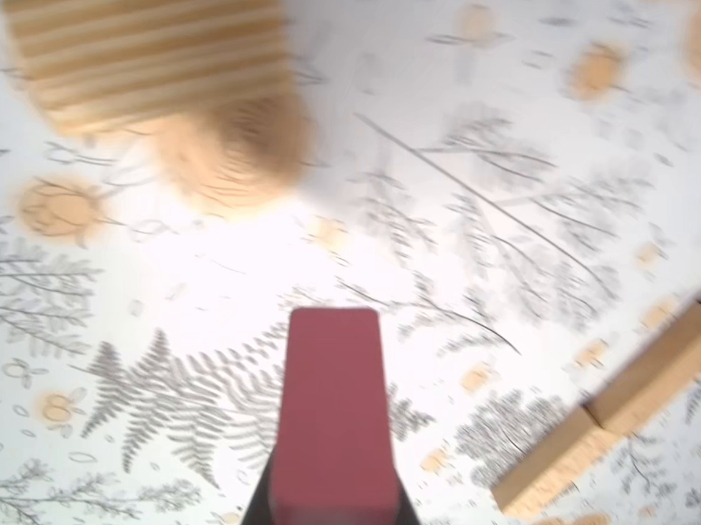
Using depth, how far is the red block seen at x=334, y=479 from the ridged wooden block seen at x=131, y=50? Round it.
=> roughly 9 cm
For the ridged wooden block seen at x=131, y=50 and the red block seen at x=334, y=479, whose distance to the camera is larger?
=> The ridged wooden block is farther.
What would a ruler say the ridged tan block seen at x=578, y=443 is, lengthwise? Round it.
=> Around 7 cm, longest side.
